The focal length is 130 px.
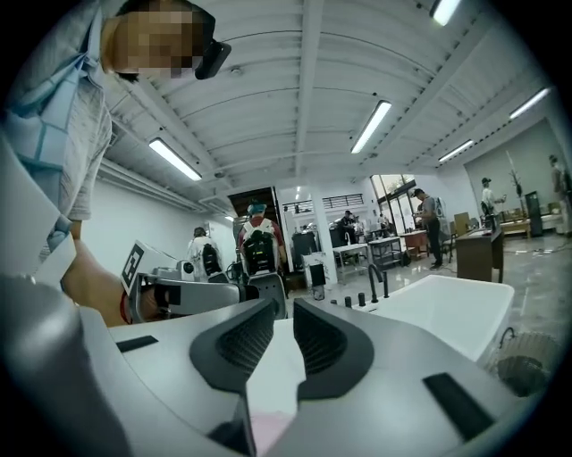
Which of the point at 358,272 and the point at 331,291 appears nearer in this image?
the point at 331,291

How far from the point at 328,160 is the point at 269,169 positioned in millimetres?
1474

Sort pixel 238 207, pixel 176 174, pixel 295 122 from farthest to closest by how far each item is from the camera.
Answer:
pixel 238 207
pixel 176 174
pixel 295 122

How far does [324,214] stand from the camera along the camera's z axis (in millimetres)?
3181

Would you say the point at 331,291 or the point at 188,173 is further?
the point at 331,291

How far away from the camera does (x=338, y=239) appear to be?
340.3cm

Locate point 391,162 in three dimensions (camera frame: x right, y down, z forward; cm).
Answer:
(328.4, -209.6, 310.8)

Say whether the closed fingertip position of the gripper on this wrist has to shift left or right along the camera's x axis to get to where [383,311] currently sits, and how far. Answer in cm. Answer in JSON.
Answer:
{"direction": "right", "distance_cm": 68.5}

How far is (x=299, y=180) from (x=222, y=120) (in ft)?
7.548

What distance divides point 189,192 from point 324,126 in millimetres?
3591

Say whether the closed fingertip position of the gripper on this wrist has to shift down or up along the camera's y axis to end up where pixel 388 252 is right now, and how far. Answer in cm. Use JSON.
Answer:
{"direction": "down", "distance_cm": 47.0}

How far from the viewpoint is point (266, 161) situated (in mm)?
2735

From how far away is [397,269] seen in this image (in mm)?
2709

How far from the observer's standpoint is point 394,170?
3.226 meters

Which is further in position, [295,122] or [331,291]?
[331,291]

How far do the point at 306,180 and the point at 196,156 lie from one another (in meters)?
2.575

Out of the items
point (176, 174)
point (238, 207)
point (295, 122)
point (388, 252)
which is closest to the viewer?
point (295, 122)

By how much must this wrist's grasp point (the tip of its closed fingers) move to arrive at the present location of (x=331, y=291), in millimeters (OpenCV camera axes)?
(1044, 1181, 2482)

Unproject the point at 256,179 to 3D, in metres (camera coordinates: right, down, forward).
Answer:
(-0.633, -1.359, 3.295)

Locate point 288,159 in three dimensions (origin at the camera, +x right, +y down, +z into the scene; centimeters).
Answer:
(15.0, -164.6, 279.1)

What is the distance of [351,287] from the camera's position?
98.66 inches

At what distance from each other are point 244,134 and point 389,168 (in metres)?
4.135

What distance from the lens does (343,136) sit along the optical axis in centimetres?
215.1

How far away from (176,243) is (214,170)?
7.151 ft

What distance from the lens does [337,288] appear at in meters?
2.654

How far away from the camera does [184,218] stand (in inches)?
133.09

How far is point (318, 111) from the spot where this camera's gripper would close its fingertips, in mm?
2474
